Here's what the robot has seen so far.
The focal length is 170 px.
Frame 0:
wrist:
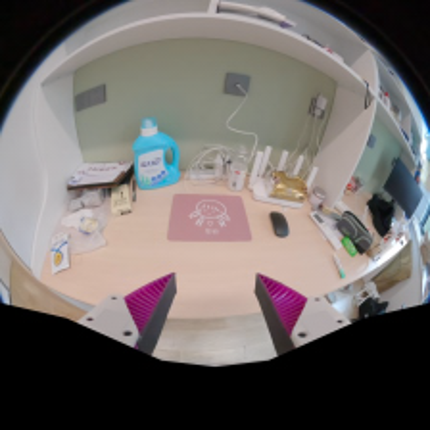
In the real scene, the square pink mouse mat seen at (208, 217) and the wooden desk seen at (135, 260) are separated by 27.1 centimetres, point to point.
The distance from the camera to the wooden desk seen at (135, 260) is 42.2 centimetres.
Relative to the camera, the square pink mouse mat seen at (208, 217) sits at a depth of 56.1 centimetres.
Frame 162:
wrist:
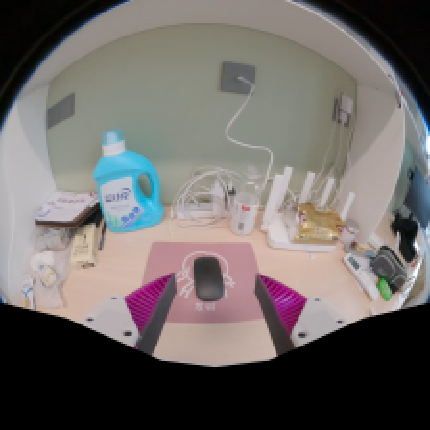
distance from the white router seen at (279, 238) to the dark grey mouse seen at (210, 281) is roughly 21.0 centimetres
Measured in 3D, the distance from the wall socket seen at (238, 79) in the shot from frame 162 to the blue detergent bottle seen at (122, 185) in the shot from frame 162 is 39.2 centimetres.
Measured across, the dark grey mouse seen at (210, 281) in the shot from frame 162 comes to 5.4 centimetres.
